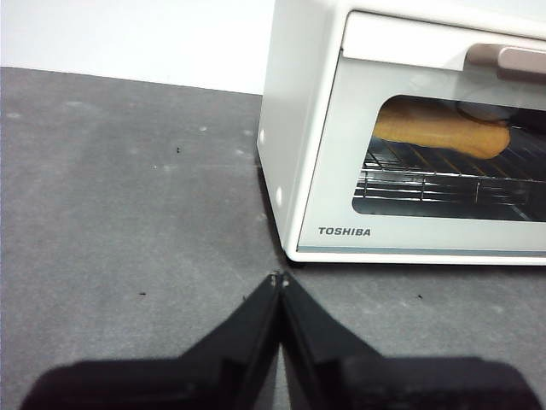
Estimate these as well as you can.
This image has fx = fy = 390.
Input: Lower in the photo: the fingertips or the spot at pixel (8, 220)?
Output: The fingertips.
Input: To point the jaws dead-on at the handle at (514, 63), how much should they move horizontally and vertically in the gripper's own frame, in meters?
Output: 0.122 meters to the right, 0.069 meters up.
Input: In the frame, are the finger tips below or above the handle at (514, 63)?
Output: Below.
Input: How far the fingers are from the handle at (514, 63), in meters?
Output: 0.179 meters.
